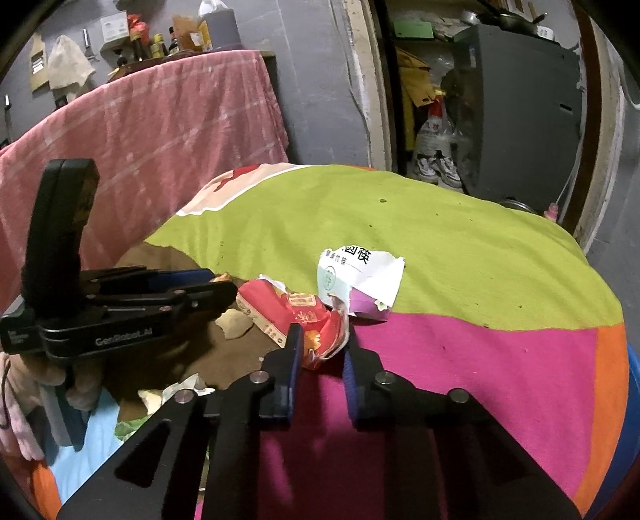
**For this image, is the camera closer to point x=493, y=282 or not, when compared with point x=354, y=121? Reply YES or NO.**
YES.

**Q: distance between point x=309, y=57 and point x=443, y=109, in cm? Digits only.**
104.1

**quick check: point x=493, y=399 or point x=443, y=109 closer to cam?**
point x=493, y=399

**Which of these two is further from the camera: point x=289, y=404, point x=297, y=93?**
point x=297, y=93

**Guess how far point x=309, y=57 is from the lens. Report lengths in cm. Digits only.**
43.7

**Checking: how far is point x=493, y=282 from point x=354, y=121, in cm? Digits only.**
56.0

**I want to know how far point x=493, y=399 is from point x=289, y=404. Report lengths in cm. Digits only.**
9.0

